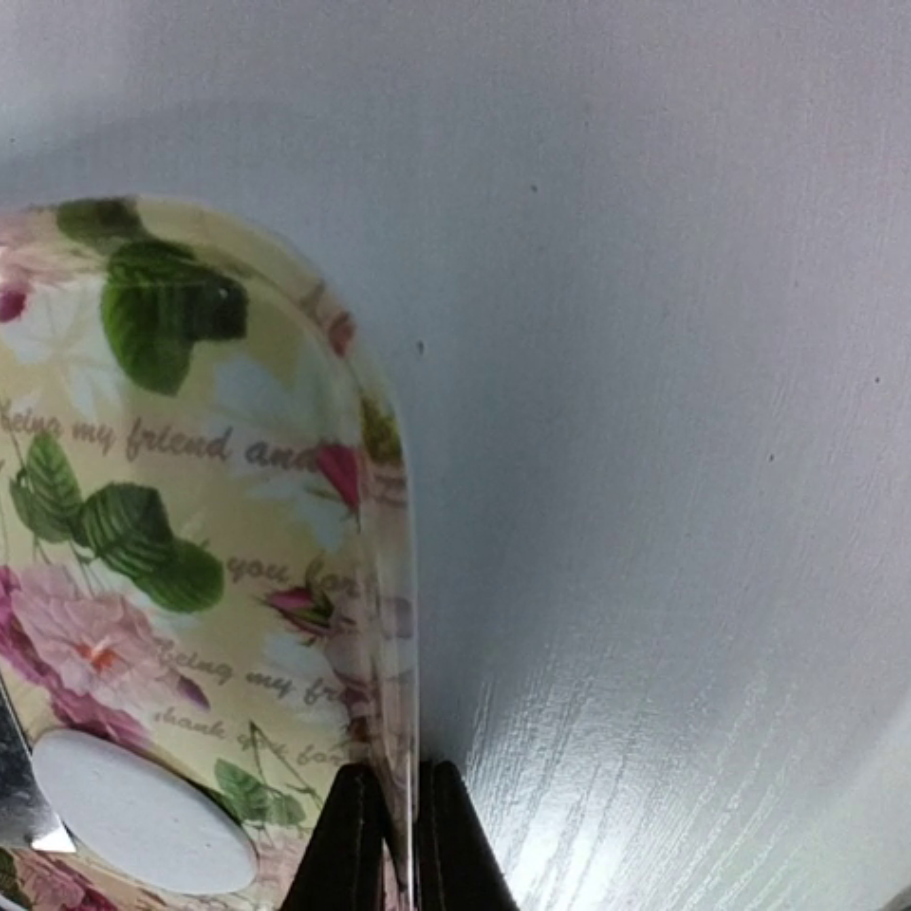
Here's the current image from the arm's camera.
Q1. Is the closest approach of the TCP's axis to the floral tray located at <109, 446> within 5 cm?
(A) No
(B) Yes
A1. A

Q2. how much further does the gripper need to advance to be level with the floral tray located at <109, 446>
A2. 0.009 m

